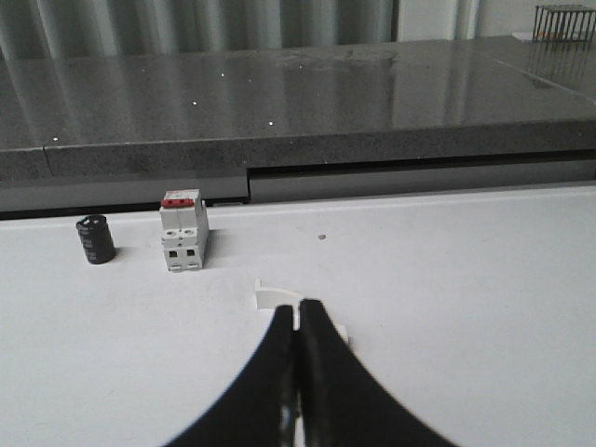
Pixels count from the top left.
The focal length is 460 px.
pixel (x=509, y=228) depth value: 52.8 cm
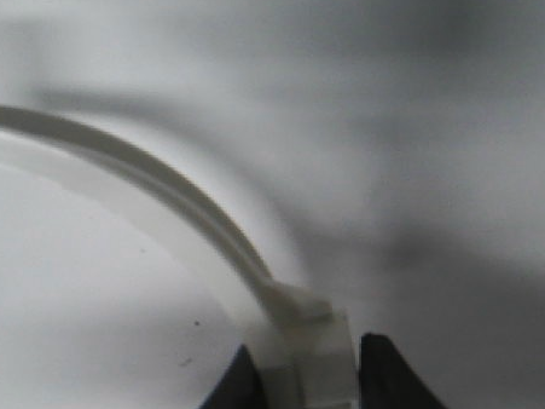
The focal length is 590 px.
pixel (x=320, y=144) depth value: 13.7 cm
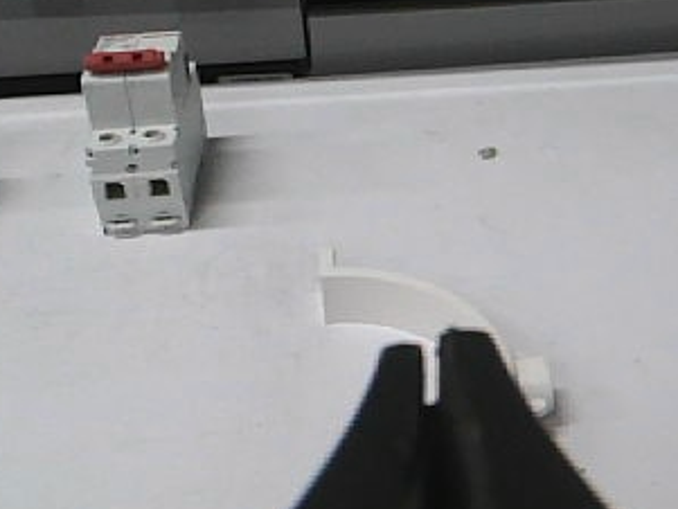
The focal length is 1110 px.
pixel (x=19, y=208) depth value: 49.9 cm
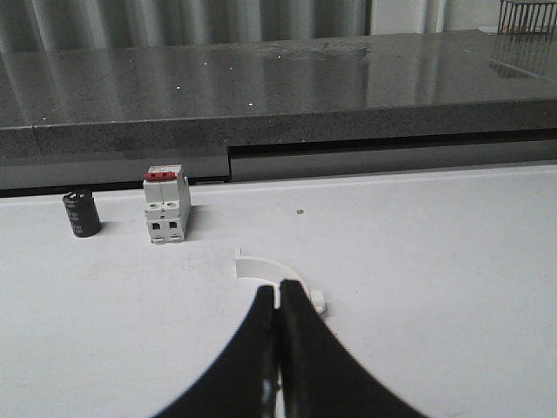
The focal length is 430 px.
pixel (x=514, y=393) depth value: 28.8 cm
